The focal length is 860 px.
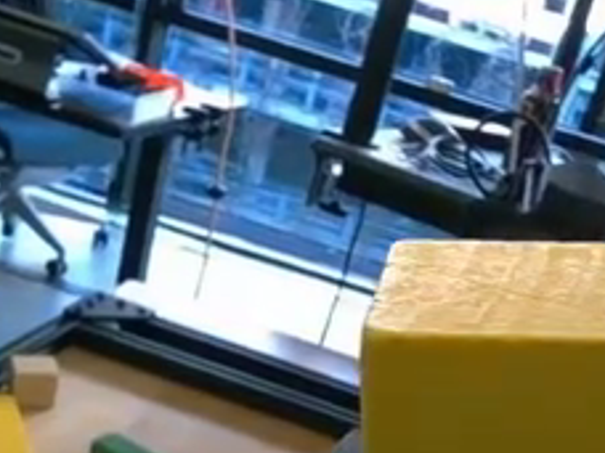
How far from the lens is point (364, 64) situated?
1.29 meters

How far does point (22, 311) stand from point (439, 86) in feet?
5.66

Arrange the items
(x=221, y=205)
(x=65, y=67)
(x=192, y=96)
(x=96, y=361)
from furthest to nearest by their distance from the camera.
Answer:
1. (x=221, y=205)
2. (x=192, y=96)
3. (x=65, y=67)
4. (x=96, y=361)

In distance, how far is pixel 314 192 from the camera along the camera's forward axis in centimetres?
131.9

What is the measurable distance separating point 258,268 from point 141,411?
8.985ft

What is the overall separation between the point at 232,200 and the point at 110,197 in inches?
19.27

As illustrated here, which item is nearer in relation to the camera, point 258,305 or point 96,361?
point 96,361

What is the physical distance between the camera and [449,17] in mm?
3338

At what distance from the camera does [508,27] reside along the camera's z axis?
3.28 meters

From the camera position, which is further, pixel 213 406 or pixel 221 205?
pixel 221 205

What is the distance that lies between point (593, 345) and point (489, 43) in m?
3.39

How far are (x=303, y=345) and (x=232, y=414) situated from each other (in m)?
0.15

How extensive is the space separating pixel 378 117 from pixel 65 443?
0.79 meters

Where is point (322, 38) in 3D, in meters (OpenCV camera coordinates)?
(0.095, -0.740, 3.540)

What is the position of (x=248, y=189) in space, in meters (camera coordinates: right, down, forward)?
(-0.212, -0.147, 3.701)

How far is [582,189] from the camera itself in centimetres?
56.7

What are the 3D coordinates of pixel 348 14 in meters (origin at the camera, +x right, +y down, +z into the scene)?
(0.197, -0.827, 3.496)

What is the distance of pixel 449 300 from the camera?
3.20 inches

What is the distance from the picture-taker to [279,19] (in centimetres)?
357.2

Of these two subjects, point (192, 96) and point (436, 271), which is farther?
point (192, 96)

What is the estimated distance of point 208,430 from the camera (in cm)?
71.2

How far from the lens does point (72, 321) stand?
80.7 centimetres

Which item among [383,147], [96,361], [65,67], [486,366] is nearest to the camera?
[486,366]
